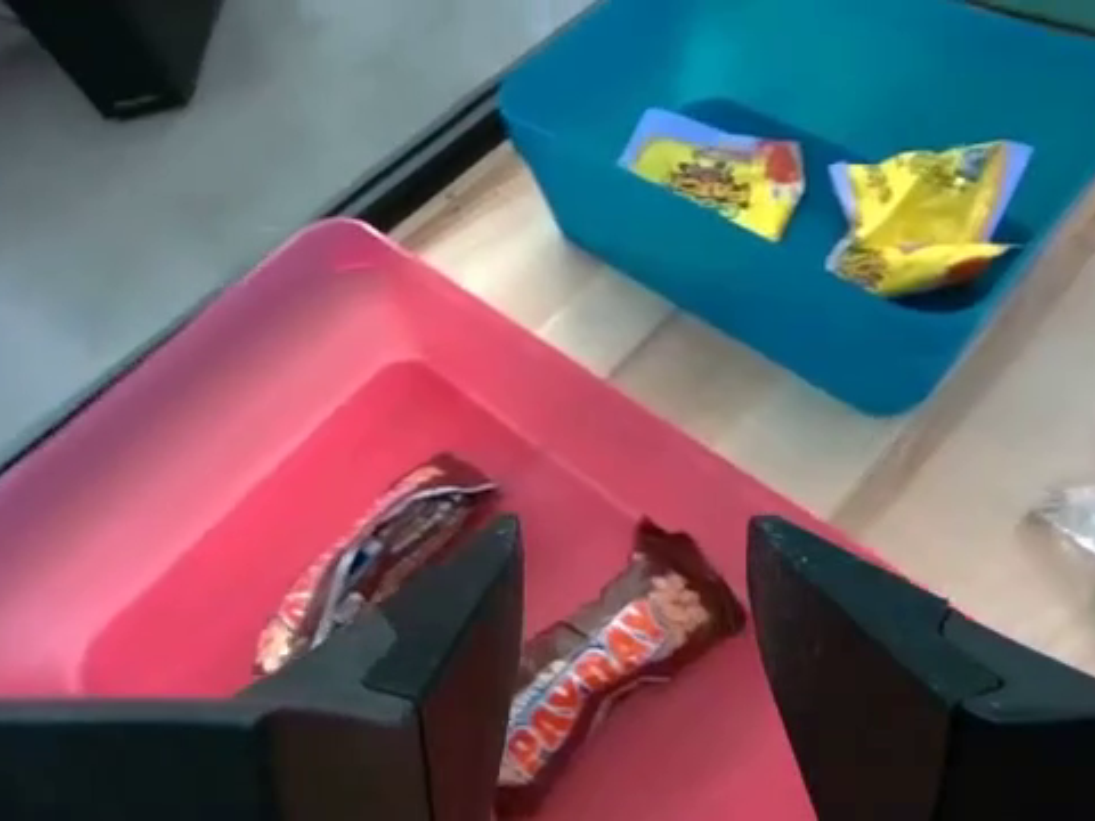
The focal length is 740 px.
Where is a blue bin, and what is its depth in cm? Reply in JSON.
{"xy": [870, 78], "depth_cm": 28.7}
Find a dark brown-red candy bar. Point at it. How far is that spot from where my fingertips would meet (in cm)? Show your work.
Where the fingertips would meet: at (638, 546), depth ≈ 11.0 cm
Dark brown-red candy bar: at (398, 537), depth ≈ 23.4 cm
Ahead = object depth − fingertip depth = 23.4 − 11.0 = 12.4 cm
Right of the fingertips ≈ -6.5 cm
Down from the fingertips ≈ 1.9 cm
Straight-line distance = √(ahead² + right² + down²) = √(12.4² + (-6.5)² + 1.9²) = 14.1 cm
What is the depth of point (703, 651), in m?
0.21
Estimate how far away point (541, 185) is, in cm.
28.7
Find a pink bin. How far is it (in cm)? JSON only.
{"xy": [94, 584], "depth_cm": 25.9}
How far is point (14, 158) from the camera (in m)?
2.00
